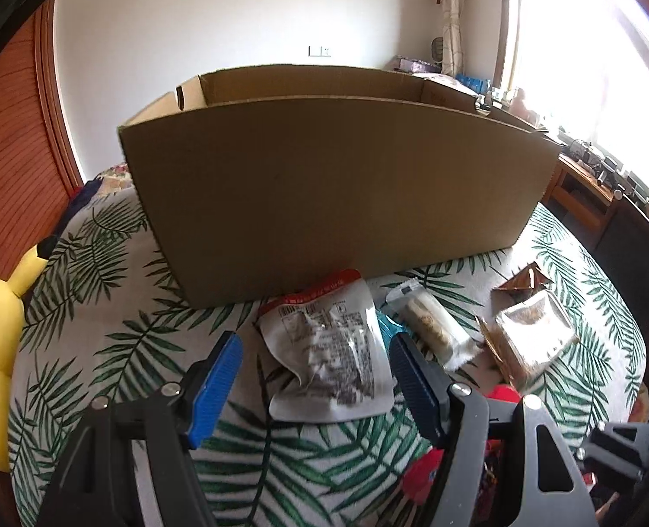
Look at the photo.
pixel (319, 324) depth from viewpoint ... 13 cm
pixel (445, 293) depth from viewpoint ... 18 cm
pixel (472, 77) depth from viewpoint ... 129 cm
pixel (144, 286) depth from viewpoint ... 17 cm
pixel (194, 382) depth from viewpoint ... 8 cm
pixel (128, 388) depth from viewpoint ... 11 cm
